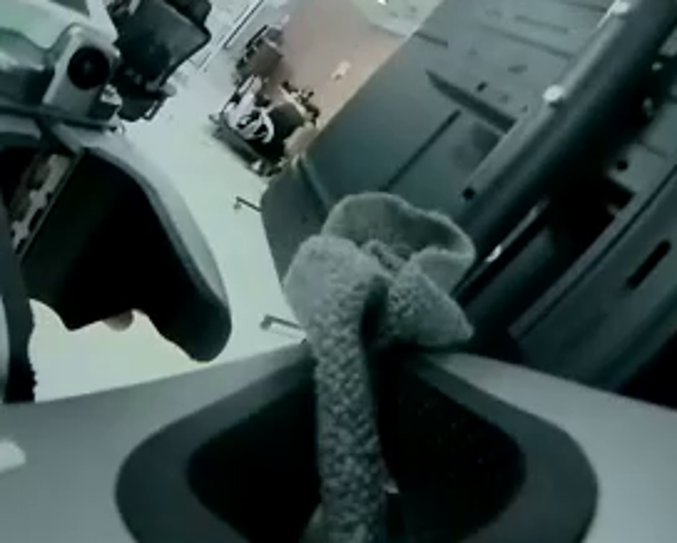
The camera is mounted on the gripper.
Prompt: Find the distance between the spot at pixel (x=212, y=160) and the camera.
A. 334.5 cm
B. 468.6 cm
C. 238.8 cm
D. 656.3 cm
Response: A. 334.5 cm

Prompt: Compared with the cloth seen at (x=377, y=290), is the spot at pixel (x=508, y=325) closer to the camera?
A. Yes
B. No
Response: B. No

Prompt: Report the point-to-point distance between the spot at pixel (x=297, y=48) and the cloth seen at (x=377, y=290).
A. 600.8 cm
B. 331.1 cm
C. 1978.2 cm
D. 1090.2 cm
Response: A. 600.8 cm

Prompt: camera to the spot at pixel (x=297, y=48) distance pls
A. 308.9 cm
B. 116.0 cm
C. 189.2 cm
D. 504.1 cm
Response: D. 504.1 cm

Prompt: need distance the spot at pixel (x=41, y=287) to the spot at pixel (x=508, y=325)
A. 94.7 cm
B. 66.0 cm
C. 32.1 cm
D. 46.0 cm
Response: C. 32.1 cm

Prompt: Does the spot at pixel (x=41, y=287) or the spot at pixel (x=598, y=247) sit farther from the camera?
A. the spot at pixel (x=41, y=287)
B. the spot at pixel (x=598, y=247)
Response: B. the spot at pixel (x=598, y=247)

Prompt: does the spot at pixel (x=53, y=262) exceed 30 cm in distance from the camera
A. Yes
B. No
Response: B. No

